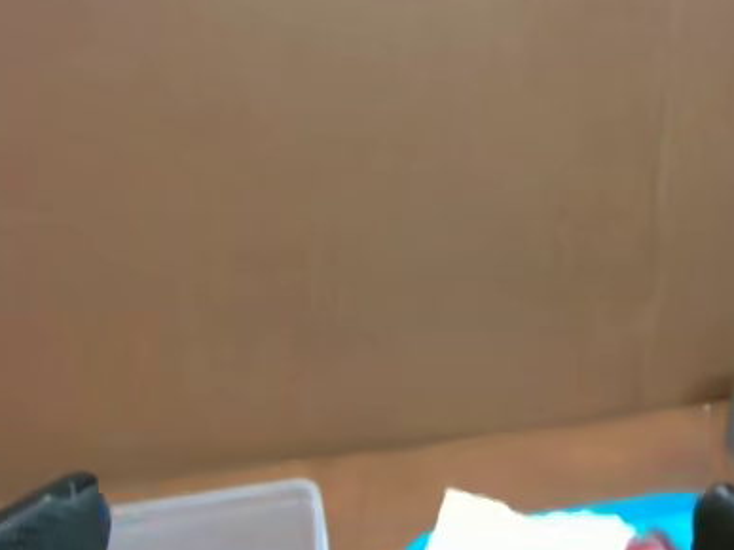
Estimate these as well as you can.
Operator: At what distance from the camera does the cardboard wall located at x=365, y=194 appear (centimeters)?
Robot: Maybe 59.0 centimeters.
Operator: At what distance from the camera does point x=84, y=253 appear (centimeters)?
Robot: Maybe 60.2 centimeters.
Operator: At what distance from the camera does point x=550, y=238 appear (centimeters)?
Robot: Maybe 61.5 centimeters.
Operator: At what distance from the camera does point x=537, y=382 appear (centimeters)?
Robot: Maybe 67.6 centimeters.
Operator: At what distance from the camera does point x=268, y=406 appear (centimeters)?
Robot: Maybe 67.0 centimeters.
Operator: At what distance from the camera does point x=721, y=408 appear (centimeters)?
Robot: Maybe 68.1 centimeters.
